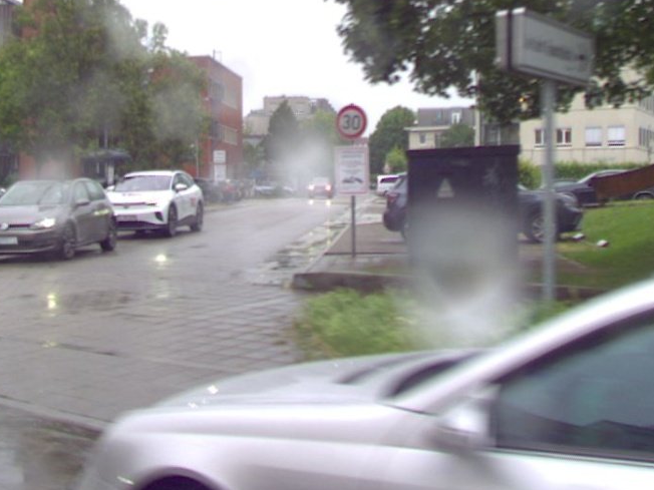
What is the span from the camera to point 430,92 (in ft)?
51.1

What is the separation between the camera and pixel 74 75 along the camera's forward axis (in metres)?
31.5

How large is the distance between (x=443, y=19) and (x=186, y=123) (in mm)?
33324

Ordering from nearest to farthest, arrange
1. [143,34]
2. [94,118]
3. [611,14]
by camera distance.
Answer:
[611,14] → [94,118] → [143,34]

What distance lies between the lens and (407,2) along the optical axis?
9.44 metres

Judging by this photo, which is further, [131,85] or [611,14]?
[131,85]

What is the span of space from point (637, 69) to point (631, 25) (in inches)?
32.0

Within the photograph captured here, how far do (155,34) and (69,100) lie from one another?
1091cm

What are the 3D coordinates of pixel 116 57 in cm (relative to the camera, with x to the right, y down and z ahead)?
(-710, -616, 3300)

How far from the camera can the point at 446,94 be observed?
14.3m

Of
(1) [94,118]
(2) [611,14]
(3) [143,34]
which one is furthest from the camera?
(3) [143,34]

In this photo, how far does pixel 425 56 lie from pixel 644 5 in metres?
3.18

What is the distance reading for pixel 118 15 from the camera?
3389 centimetres

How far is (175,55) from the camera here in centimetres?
4181

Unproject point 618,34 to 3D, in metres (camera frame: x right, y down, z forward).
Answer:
(3.70, -2.64, 13.08)

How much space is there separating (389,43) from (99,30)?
74.1 ft

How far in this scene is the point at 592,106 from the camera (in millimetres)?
14829

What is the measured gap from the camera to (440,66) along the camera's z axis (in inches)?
561

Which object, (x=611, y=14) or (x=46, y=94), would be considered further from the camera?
(x=46, y=94)

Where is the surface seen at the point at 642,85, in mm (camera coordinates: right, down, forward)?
(4461, -2236, 14670)

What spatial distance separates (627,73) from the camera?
14629 millimetres

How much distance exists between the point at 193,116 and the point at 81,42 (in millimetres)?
10368

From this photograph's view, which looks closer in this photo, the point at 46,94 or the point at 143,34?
the point at 46,94
